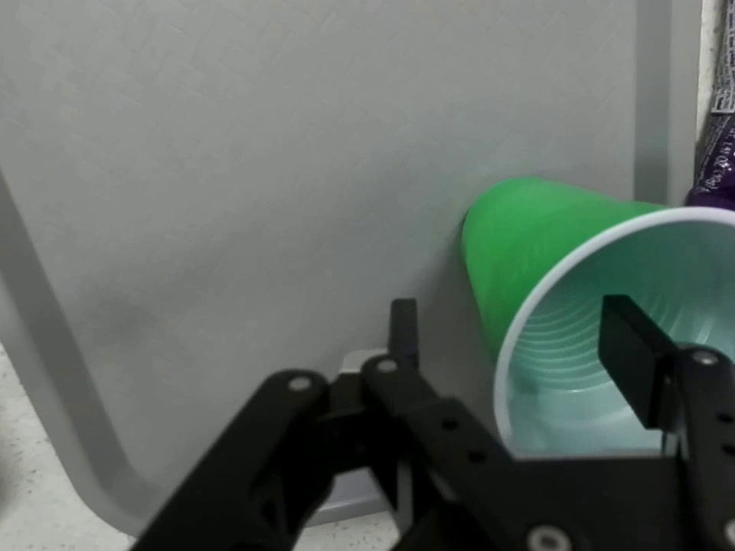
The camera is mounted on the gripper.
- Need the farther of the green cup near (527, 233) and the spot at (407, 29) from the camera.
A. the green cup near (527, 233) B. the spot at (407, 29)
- B
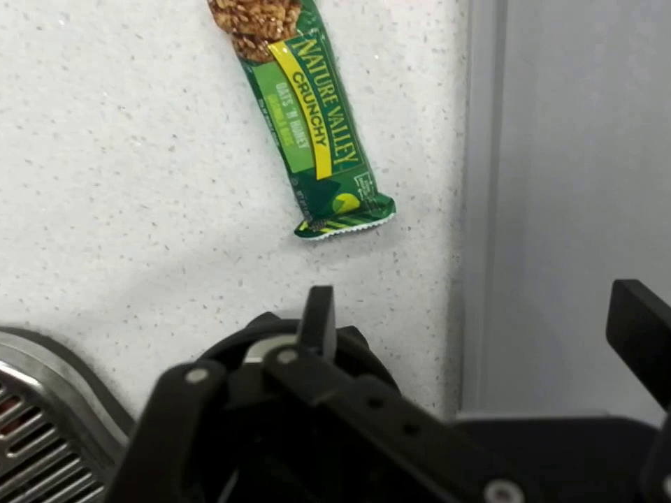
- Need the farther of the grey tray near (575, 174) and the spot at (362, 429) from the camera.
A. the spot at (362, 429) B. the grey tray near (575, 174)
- B
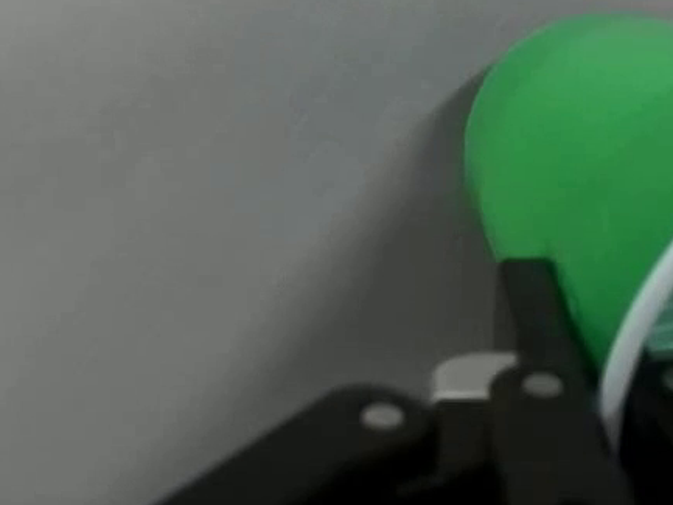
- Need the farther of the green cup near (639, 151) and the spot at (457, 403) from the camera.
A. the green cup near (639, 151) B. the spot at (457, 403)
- A
